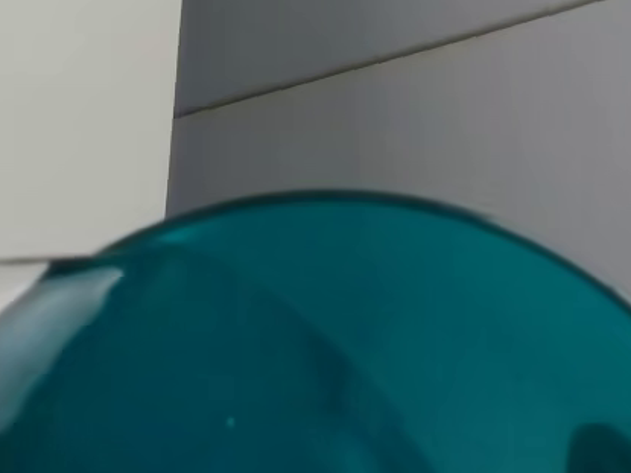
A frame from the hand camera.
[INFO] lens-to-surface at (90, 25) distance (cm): 29.5
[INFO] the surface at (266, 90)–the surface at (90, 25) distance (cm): 15.3
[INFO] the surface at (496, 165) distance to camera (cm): 37.5
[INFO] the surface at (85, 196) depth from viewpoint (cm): 28.6
